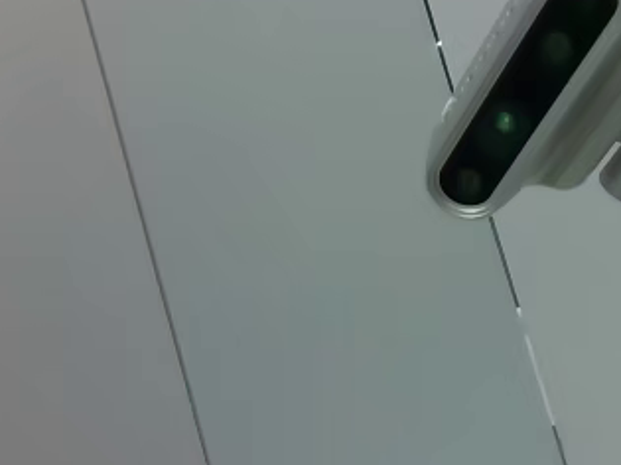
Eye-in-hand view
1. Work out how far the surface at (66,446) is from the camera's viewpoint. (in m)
About 0.557 m.
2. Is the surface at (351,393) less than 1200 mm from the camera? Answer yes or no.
Yes.
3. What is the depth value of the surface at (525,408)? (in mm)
About 897 mm.
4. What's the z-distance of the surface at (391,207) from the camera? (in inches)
About 32.7 in.
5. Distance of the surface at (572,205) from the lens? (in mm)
About 893 mm.
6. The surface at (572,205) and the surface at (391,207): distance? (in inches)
About 6.0 in.
